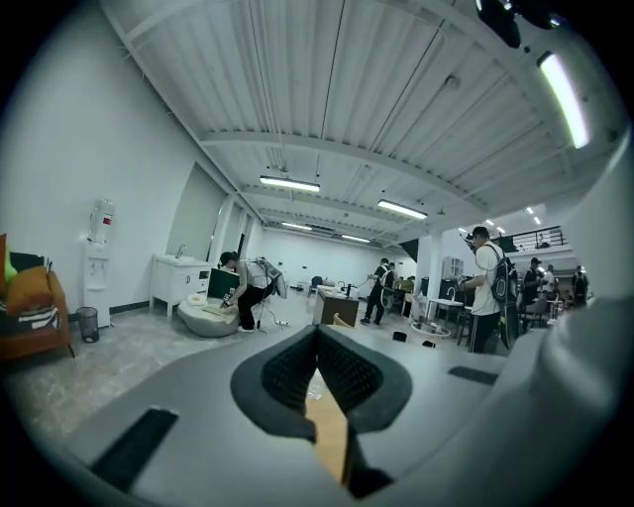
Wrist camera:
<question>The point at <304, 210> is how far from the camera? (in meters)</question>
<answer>4.4 m.</answer>
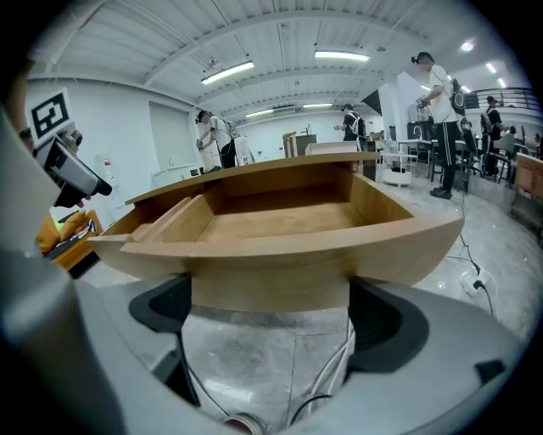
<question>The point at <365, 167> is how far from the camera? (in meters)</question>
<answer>1.7 m.</answer>
